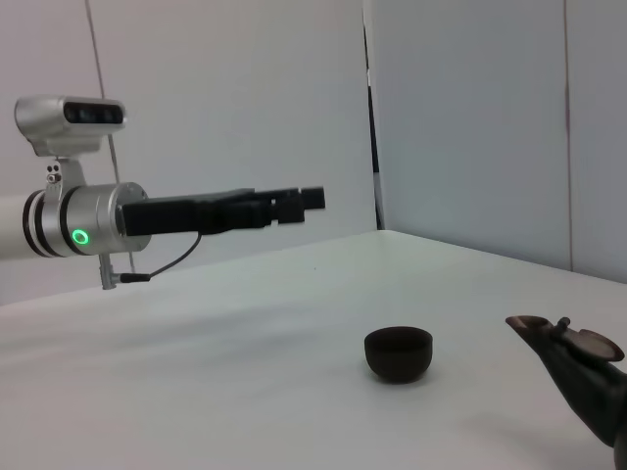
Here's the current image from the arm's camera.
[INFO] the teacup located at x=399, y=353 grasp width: 48 millimetres
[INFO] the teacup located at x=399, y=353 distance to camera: 427 millimetres
